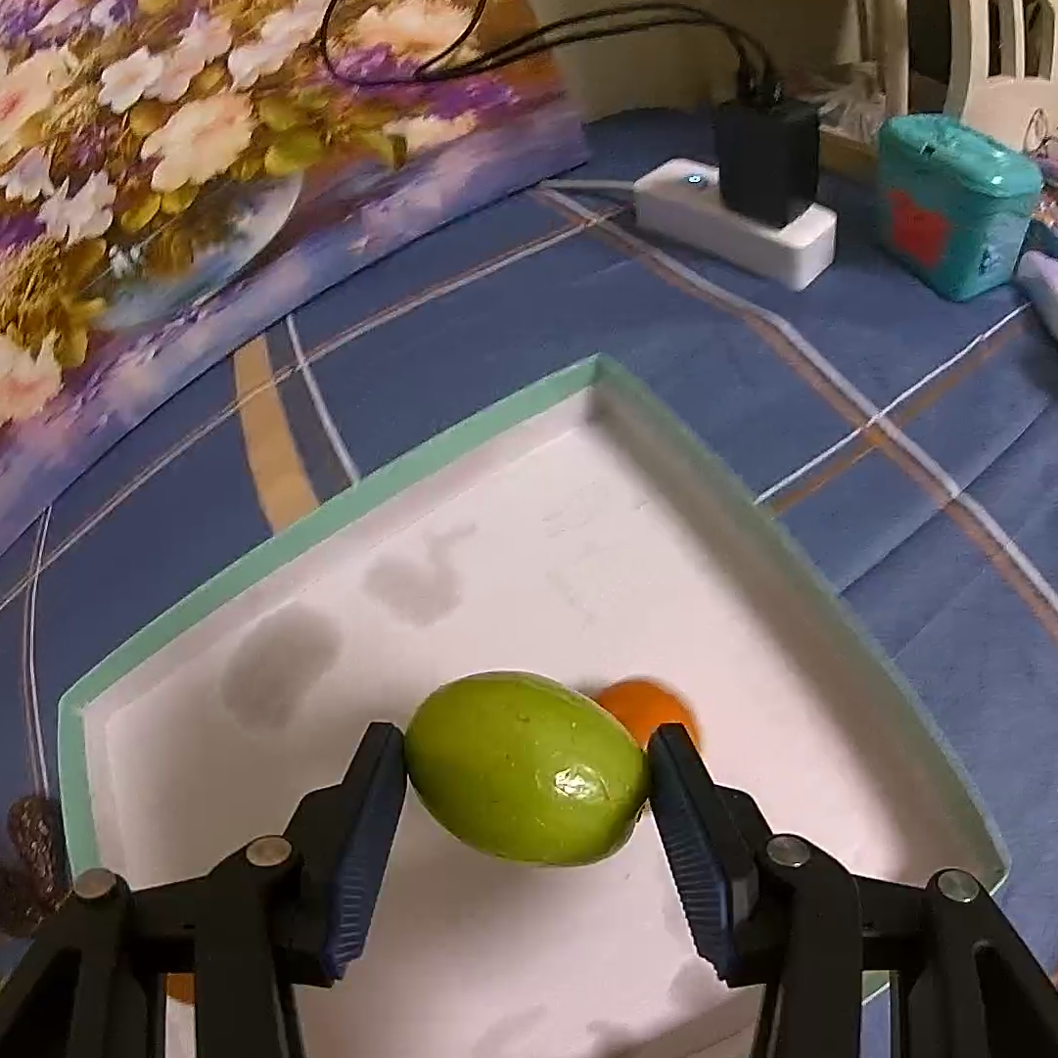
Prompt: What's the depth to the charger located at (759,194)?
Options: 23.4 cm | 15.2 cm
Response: 23.4 cm

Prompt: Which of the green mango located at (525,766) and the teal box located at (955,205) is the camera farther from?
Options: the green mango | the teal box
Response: the teal box

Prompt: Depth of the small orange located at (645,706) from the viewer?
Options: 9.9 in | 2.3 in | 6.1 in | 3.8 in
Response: 6.1 in

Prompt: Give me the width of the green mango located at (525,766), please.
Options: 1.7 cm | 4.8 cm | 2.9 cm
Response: 4.8 cm

